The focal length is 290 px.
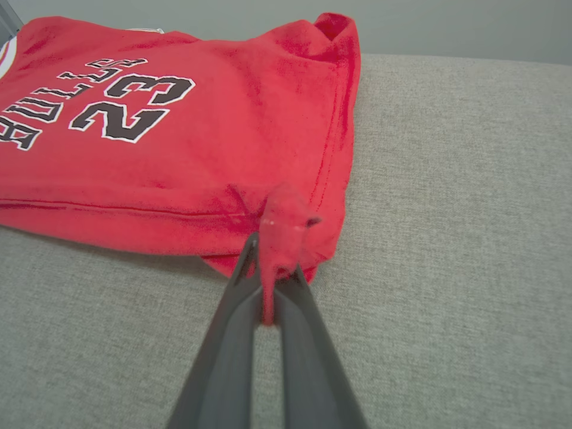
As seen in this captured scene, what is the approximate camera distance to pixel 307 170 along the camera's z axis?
0.540 ft

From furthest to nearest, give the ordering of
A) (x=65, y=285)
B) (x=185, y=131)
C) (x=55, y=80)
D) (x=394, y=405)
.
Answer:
(x=55, y=80) > (x=185, y=131) > (x=65, y=285) > (x=394, y=405)

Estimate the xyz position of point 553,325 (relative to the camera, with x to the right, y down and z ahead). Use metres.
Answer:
(0.118, 0.049, 0.136)

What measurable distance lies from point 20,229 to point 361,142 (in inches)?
8.97

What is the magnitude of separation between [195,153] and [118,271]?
8.3 cm

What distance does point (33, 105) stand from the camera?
22.7 centimetres

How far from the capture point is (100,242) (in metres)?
0.149

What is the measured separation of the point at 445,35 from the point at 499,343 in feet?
1.421

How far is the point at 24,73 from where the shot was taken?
0.265m

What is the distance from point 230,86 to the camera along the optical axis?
22.5 centimetres

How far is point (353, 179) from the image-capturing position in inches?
7.07

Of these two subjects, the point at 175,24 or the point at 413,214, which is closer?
the point at 413,214

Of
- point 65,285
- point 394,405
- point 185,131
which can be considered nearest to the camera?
point 394,405

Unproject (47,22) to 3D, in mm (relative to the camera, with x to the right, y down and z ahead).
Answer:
(-266, -217, 290)

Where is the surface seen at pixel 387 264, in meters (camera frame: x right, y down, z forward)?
(0.050, 0.025, 0.151)

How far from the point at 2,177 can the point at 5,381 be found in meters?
0.127

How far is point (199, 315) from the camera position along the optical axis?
13.9cm

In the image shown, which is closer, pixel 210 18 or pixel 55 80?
pixel 55 80

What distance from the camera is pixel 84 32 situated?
0.304 metres

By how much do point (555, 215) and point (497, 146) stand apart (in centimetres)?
5.3

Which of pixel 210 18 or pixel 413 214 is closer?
pixel 413 214

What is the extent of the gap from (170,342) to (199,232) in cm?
5.4

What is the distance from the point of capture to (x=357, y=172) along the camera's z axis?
0.182m
